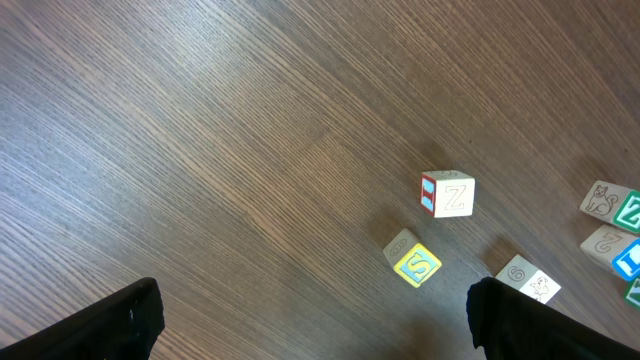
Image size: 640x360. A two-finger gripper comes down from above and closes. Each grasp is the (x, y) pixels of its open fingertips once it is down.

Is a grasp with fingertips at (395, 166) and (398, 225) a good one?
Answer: No

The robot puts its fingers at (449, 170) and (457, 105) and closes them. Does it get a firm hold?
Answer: No

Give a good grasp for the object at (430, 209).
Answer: [[413, 213], [469, 165]]

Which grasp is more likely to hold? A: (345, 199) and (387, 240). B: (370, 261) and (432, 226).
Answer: B

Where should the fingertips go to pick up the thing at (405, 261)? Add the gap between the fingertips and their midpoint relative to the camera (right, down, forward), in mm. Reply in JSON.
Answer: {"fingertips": [[380, 222], [433, 279]], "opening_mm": 74, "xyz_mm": [74, 61, 277]}

